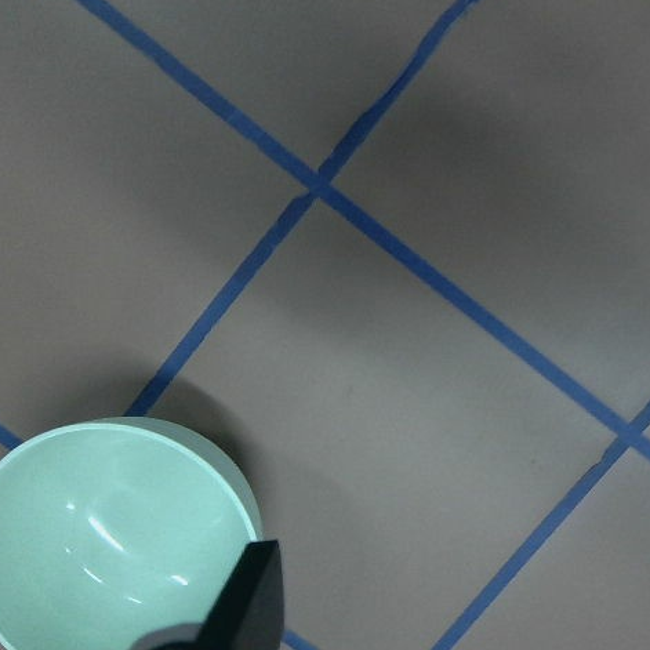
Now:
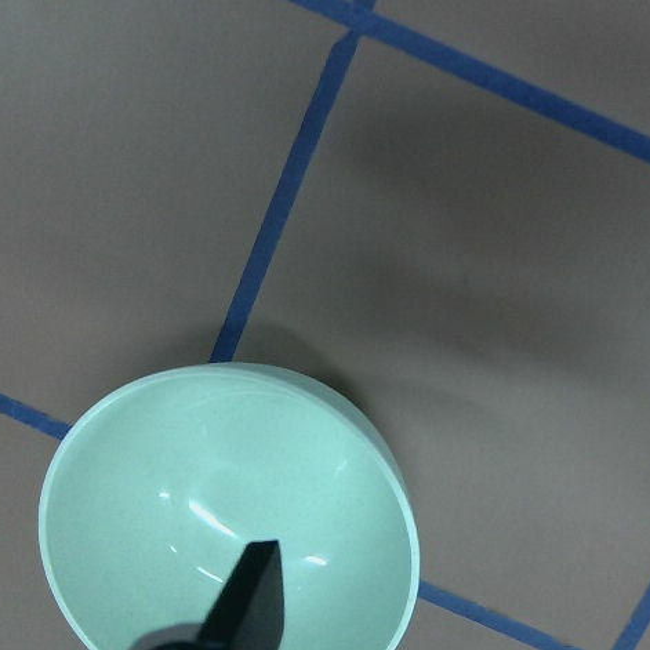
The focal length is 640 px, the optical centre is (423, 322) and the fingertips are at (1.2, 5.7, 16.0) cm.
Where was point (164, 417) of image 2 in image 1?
[83, 448]
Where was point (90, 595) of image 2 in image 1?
out of view
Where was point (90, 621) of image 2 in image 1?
out of view
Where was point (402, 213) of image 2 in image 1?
[312, 333]
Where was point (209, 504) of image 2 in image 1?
[103, 518]
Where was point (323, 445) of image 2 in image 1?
[205, 493]
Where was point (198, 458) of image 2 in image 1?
[103, 481]
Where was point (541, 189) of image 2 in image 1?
[418, 343]
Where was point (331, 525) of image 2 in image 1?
[198, 553]
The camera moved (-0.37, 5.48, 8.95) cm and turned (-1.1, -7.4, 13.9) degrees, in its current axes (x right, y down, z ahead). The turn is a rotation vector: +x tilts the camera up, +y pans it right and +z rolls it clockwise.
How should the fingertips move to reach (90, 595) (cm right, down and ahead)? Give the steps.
In image 1: out of view, so can't triangulate
Estimated depth ≈ 25.7 cm
Right of the camera = (x − centre x) × depth / focal length = (90 − 423) × 25.7 / 640 = -13.4 cm
Down from the camera = (y − centre y) × depth / focal length = (595 − 322) × 25.7 / 640 = 11.0 cm
Offset = (right, down, depth) − fingertips = (-13.4, 11.0, 25.7) − (1.2, 5.7, 16.0) = (-14.6, 5.3, 9.7) cm
Is that point where the fingertips would close? no
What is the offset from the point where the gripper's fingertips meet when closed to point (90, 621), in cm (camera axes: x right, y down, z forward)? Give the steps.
In image 1: out of view, so can't triangulate
Estimated depth ≈ 25.4 cm
Right of the camera = (x − centre x) × depth / focal length = (90 − 423) × 25.4 / 640 = -13.2 cm
Down from the camera = (y − centre y) × depth / focal length = (621 − 322) × 25.4 / 640 = 11.9 cm
Offset = (right, down, depth) − fingertips = (-13.2, 11.9, 25.4) − (1.2, 5.7, 16.0) = (-14.4, 6.2, 9.4) cm
Is that point where the fingertips would close? no
